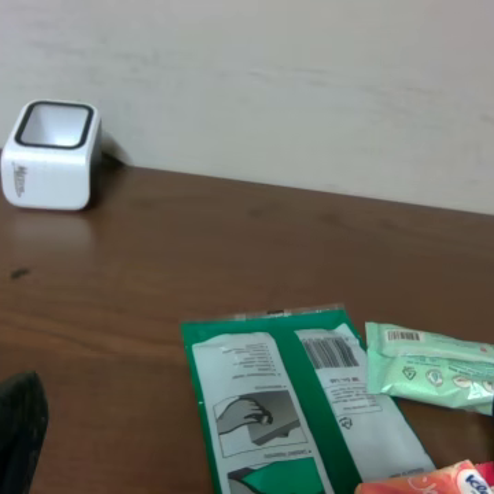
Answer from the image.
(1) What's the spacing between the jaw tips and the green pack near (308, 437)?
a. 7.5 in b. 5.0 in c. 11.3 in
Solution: a.
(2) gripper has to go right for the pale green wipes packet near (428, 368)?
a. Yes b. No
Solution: a.
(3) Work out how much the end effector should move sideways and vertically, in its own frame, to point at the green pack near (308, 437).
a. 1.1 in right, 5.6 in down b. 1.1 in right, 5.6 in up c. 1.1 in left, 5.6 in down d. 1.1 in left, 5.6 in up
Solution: a.
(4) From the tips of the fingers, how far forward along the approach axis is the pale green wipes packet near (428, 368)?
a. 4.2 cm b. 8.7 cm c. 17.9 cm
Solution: c.
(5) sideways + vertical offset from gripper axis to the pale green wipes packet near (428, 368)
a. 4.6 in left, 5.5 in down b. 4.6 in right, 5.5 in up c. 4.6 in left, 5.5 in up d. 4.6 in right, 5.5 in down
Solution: d.
